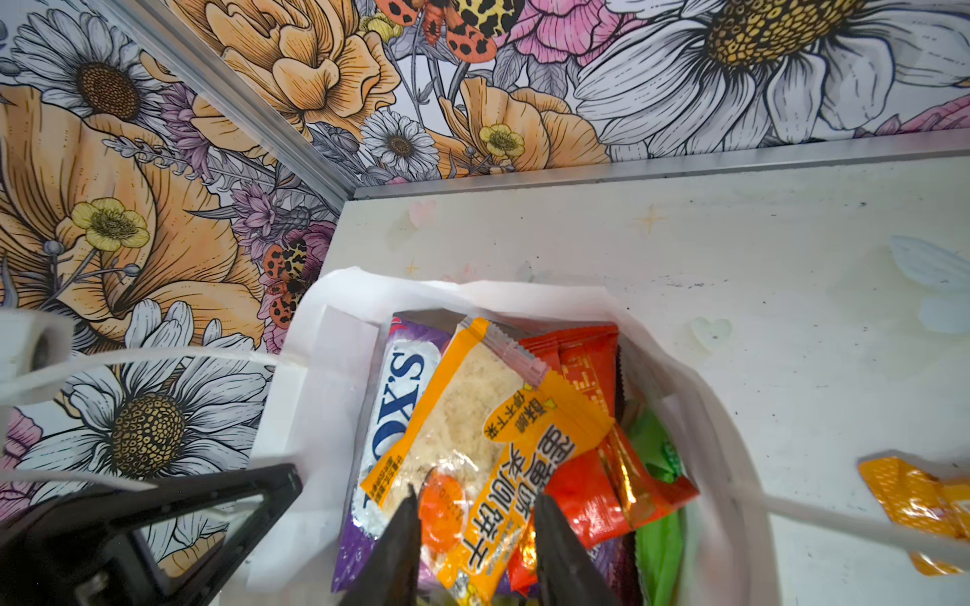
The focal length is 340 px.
(1) Sweeping the red packet at (582, 367) closer to the purple packet at (420, 336): fingers go on which side of the red packet at (582, 367), left or right, in the camera view? Return JSON.
Solution: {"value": "right"}
(2) Should I tell a person facing the camera to turn to their left from the purple packet at (420, 336) to find the red packet at (582, 367)? Return JSON.
Solution: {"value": "yes"}
